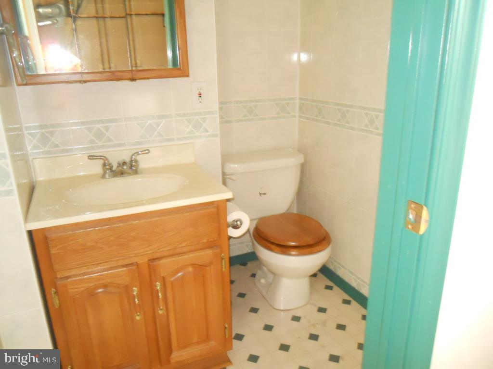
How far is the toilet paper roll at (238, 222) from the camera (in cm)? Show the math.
Endpoints: (232, 201), (232, 238)
Real size ≈ 14.1 cm
Size in the image = 238 - 201 = 37 px
Focal length ≈ 400 px
Depth = focal length · real size / size in the image = 400 · 14.1 / 37 = 152.4 cm
